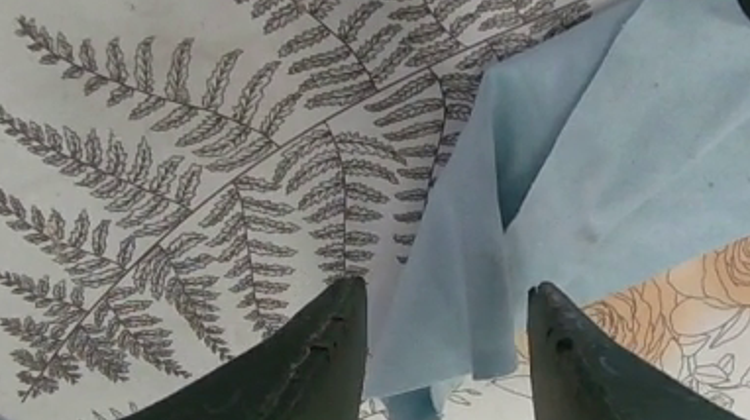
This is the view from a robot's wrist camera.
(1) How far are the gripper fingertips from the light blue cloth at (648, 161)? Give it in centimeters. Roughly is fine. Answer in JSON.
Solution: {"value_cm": 5}
